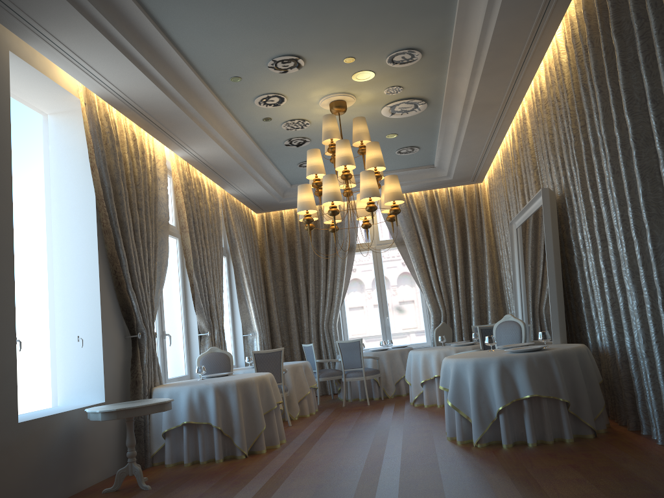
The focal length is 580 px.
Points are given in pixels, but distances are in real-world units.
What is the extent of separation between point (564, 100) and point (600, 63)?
1.15 m

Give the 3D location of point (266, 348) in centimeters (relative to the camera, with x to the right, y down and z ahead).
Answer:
(-131, 200, 1157)

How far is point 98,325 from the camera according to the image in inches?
244

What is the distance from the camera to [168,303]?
29.9 feet

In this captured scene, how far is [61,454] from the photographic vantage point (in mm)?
5231

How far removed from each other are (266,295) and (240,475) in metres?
7.20

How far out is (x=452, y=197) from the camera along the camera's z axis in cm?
1228

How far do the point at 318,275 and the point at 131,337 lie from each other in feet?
20.3

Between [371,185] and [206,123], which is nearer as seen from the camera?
[371,185]

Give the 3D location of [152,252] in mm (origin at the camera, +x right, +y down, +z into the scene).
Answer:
(-2263, 45, 7232)

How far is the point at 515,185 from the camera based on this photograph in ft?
30.5

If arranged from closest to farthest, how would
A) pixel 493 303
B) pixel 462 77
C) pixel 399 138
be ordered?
pixel 462 77, pixel 399 138, pixel 493 303

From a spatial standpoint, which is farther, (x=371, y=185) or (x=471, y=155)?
(x=471, y=155)

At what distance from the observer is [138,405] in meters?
5.20

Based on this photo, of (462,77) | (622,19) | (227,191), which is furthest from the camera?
(227,191)

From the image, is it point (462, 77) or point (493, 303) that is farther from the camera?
point (493, 303)

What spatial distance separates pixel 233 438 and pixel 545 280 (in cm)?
414

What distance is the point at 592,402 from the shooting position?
556 centimetres

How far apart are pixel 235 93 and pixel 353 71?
1508 mm

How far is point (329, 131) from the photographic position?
24.2 ft

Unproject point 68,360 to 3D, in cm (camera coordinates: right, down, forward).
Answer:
(-284, 120, 619)

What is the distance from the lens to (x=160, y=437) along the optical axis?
638 cm

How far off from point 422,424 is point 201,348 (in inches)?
145
